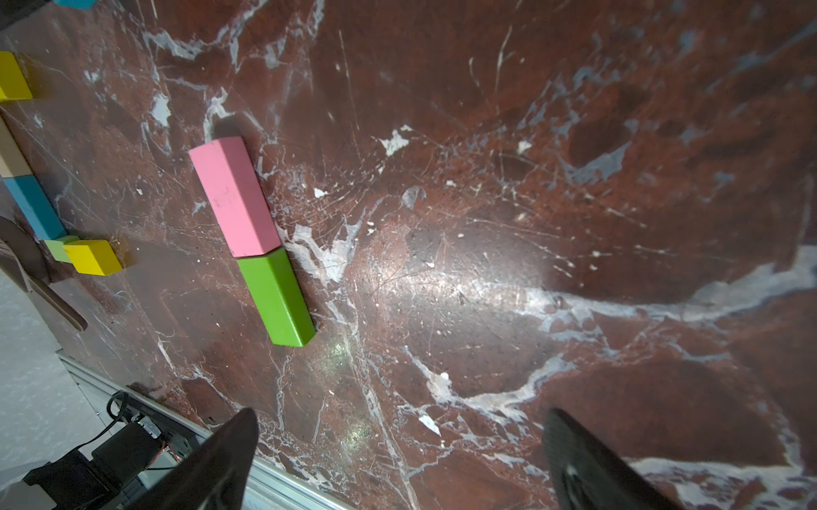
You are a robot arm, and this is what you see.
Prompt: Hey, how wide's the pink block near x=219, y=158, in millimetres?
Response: roughly 31 millimetres

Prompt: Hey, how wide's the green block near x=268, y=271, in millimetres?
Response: roughly 31 millimetres

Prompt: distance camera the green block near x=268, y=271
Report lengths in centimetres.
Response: Around 17.0 centimetres.

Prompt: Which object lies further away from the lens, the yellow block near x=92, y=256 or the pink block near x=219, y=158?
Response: The yellow block is the more distant one.

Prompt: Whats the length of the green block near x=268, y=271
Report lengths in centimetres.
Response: About 6.0 centimetres.

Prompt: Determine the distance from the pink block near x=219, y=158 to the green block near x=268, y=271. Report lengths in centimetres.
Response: It comes to 6.2 centimetres.

